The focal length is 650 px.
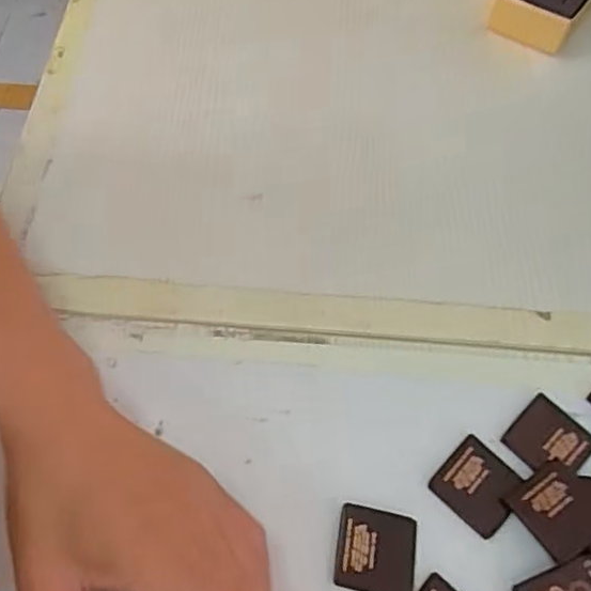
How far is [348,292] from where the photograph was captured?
14.70 inches

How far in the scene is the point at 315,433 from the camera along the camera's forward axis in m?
0.34

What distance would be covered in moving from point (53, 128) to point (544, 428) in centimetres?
34.8

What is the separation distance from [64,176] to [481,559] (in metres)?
0.32

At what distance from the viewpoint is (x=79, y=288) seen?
0.36m

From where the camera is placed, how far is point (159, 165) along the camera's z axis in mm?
418

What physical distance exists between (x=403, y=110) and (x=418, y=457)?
0.22 m

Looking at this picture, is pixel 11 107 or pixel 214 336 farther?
pixel 11 107

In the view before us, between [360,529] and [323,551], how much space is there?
2.0 centimetres

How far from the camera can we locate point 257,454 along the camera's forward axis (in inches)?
12.95

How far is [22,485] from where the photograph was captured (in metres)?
0.26

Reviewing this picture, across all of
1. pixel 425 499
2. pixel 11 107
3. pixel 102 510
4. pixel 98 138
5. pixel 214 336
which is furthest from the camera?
pixel 11 107

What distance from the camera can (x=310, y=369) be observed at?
1.154 ft

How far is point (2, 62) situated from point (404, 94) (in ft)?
5.02

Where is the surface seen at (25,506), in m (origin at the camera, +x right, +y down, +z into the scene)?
(-0.107, 0.082, 0.257)

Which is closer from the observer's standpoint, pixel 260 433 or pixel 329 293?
pixel 260 433

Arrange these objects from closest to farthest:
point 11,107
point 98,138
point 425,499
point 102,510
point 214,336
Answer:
point 102,510 → point 425,499 → point 214,336 → point 98,138 → point 11,107

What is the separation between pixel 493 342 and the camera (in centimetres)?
36.5

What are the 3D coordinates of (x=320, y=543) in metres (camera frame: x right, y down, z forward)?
(0.010, 0.112, 0.312)

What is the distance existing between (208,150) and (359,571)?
0.853 ft

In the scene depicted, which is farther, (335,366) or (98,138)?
(98,138)

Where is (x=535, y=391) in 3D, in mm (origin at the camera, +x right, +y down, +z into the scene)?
(122, 48, 353)

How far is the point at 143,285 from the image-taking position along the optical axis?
369 millimetres
